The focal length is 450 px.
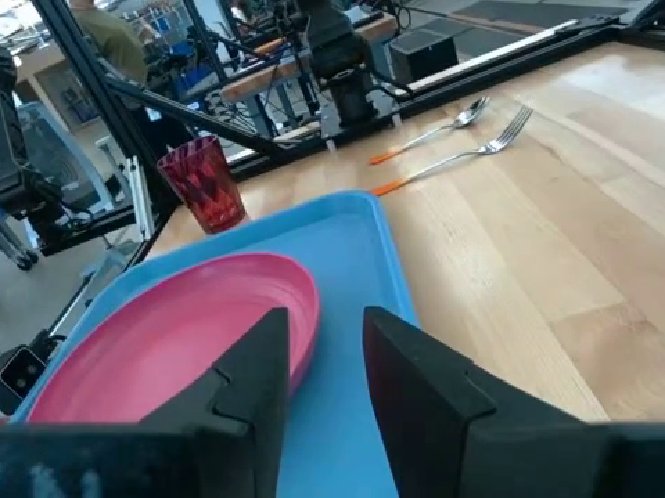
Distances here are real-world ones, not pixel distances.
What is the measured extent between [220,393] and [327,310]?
32.2cm

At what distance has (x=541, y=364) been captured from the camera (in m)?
0.277

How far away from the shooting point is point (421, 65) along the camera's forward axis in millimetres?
2252

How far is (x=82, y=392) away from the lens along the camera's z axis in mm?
359

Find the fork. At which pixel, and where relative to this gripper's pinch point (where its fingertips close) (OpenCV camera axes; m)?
[499,144], offset (0.186, -0.137, 0.412)

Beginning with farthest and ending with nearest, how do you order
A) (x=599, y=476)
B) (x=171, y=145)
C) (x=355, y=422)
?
(x=171, y=145), (x=355, y=422), (x=599, y=476)

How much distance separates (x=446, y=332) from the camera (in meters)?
0.320

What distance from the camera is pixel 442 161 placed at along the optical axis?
533mm

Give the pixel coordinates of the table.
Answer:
(542, 235)

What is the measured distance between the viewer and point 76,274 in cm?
314.9

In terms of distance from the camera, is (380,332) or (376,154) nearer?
(380,332)

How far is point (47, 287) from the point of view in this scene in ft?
10.377

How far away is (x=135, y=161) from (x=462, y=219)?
549mm

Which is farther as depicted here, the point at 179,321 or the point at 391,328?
the point at 179,321

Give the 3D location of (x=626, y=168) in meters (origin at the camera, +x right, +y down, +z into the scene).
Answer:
(0.251, -0.070, 0.405)

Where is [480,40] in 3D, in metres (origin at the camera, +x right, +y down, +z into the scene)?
(1.086, -1.549, 3.418)

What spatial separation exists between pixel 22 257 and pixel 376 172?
12.366ft

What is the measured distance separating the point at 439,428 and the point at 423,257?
338mm

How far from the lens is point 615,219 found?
1.175 ft
